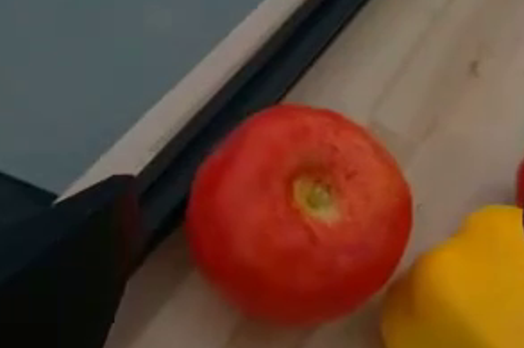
- Is the red tomato-like fruit at <299, 209> too wide to fit between gripper fingers that open to 20 centimetres? Answer in JSON.
- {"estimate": false}
- Is the red tomato-like fruit at <299, 209> down or up from the yellow pepper, going by the image? Answer in JSON.
- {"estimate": "up"}
- Is the red tomato-like fruit at <299, 209> sitting left or right of the yellow pepper in the photo? Answer in JSON.
- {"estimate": "left"}
